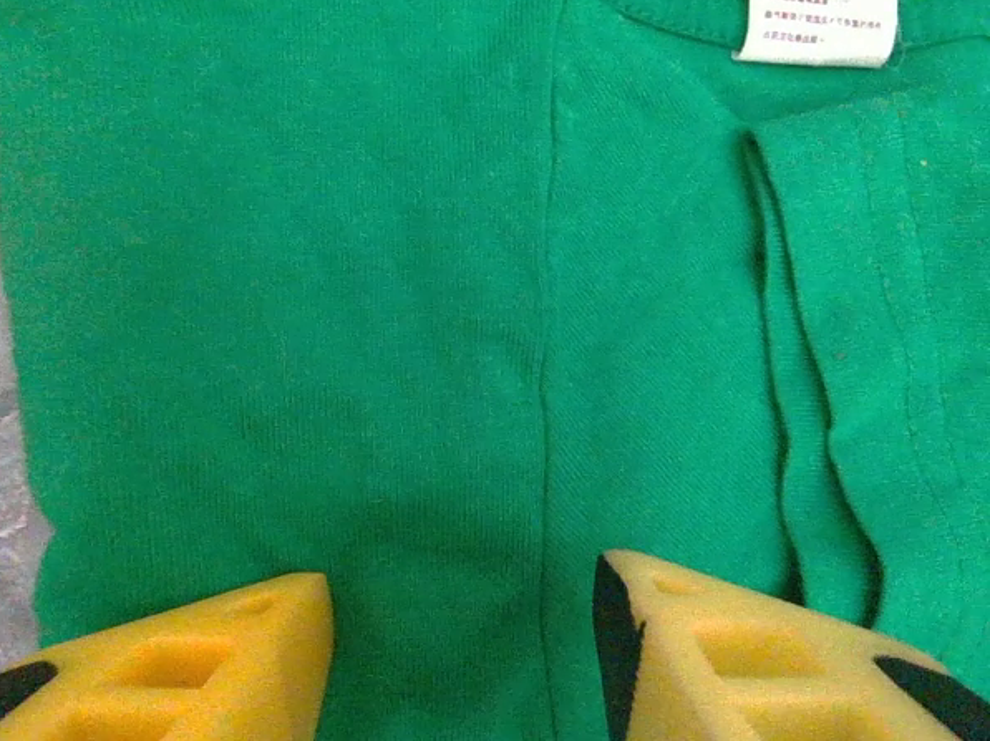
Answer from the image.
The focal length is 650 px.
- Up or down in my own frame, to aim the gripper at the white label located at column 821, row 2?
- up
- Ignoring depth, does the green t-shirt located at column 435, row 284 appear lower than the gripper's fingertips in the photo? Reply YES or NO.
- NO
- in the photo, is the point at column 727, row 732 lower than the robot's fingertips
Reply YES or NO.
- YES
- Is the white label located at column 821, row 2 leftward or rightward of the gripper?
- right
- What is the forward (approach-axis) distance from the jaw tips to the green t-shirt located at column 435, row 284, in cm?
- about 2.4 cm
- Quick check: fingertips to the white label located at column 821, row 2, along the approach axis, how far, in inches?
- about 2.5 in
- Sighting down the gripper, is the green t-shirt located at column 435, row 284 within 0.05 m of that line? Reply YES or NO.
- YES
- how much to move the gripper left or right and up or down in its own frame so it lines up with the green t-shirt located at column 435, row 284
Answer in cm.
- left: 0.4 cm, then up: 3.7 cm
